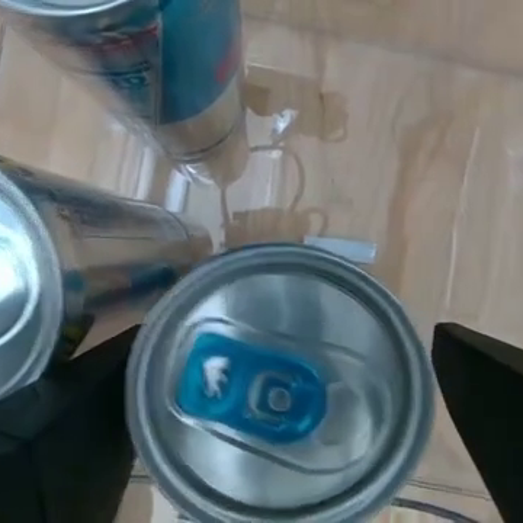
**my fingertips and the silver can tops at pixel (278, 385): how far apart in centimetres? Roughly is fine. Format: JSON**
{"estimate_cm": 3}

